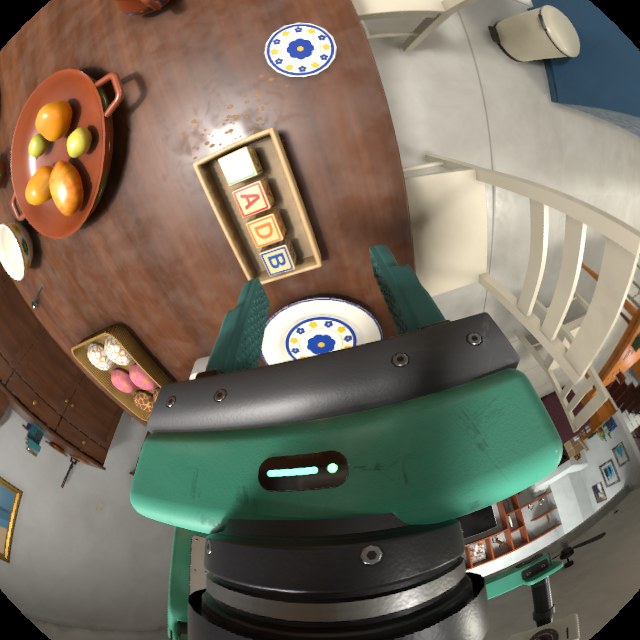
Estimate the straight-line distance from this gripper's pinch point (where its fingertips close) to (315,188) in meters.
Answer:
0.225

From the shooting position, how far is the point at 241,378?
70 mm

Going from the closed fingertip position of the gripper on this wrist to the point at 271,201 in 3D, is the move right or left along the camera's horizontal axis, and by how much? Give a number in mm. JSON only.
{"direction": "left", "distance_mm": 60}

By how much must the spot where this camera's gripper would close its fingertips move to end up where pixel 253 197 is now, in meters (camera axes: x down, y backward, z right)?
(-0.123, -0.126, -0.079)

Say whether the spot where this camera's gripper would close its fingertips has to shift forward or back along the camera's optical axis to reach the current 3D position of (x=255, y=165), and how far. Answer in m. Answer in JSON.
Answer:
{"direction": "forward", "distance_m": 0.104}

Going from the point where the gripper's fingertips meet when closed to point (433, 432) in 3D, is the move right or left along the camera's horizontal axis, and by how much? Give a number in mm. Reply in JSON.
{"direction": "right", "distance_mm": 24}

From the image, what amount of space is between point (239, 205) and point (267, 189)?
0.042 meters

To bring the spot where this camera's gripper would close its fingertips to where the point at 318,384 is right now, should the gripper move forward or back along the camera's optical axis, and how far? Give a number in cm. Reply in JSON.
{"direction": "back", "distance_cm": 8.9}

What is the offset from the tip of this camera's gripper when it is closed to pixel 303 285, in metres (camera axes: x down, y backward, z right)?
(-0.030, -0.264, -0.025)

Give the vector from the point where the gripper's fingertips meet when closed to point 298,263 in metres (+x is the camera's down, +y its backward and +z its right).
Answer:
(-0.057, -0.217, -0.030)

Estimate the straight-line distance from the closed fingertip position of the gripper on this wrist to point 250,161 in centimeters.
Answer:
20.2

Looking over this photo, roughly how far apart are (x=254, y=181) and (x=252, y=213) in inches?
1.62

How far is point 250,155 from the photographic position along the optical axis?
243mm

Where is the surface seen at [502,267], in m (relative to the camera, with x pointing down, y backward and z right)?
(-0.322, -1.241, 1.119)

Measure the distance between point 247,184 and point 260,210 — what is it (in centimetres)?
3.8

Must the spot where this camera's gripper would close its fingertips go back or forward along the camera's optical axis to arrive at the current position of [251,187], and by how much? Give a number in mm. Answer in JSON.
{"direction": "forward", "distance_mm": 117}

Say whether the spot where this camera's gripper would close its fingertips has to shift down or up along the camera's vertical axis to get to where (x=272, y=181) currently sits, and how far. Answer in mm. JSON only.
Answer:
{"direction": "up", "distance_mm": 159}

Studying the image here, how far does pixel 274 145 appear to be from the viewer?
243mm

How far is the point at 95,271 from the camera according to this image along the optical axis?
0.358 metres

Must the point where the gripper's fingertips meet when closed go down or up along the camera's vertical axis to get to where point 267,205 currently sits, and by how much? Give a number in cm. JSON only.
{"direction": "up", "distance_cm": 11.4}
